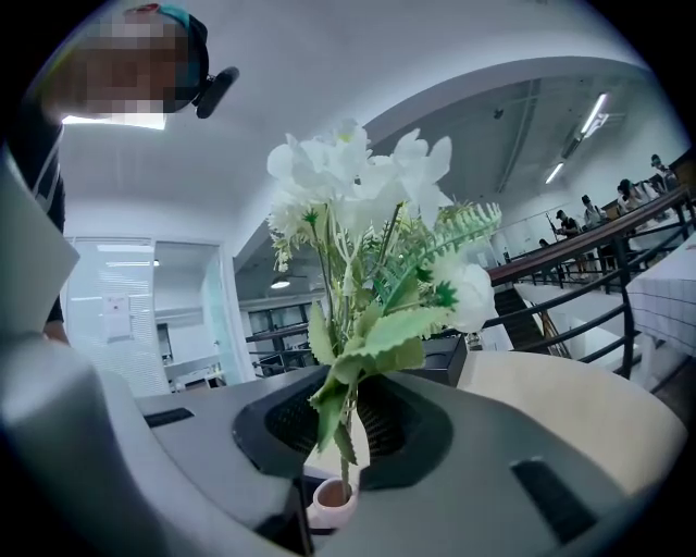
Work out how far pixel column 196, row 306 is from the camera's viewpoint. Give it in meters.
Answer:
2.431 m.
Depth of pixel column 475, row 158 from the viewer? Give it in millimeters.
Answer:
Maybe 2605 mm.
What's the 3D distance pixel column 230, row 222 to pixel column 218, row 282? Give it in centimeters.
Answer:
Estimated: 86.6 cm.
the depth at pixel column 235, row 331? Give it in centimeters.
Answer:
Depth: 176.2 cm.
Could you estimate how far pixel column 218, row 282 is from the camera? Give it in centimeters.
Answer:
189.7 cm, roughly.
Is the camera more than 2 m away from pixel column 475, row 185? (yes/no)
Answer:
Yes.
